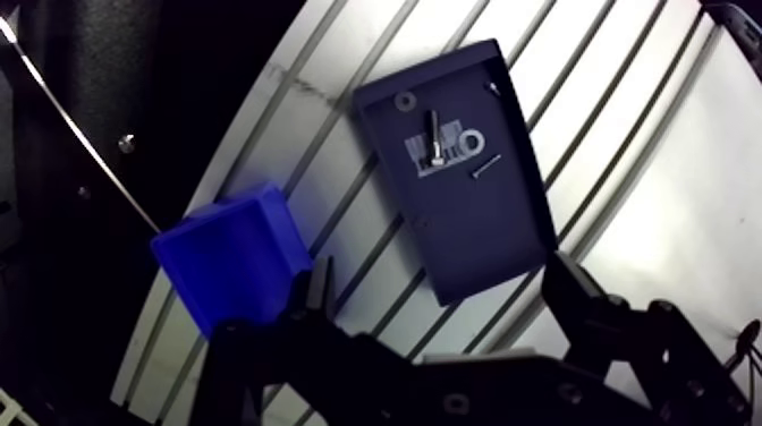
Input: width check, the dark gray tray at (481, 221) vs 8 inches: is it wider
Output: no
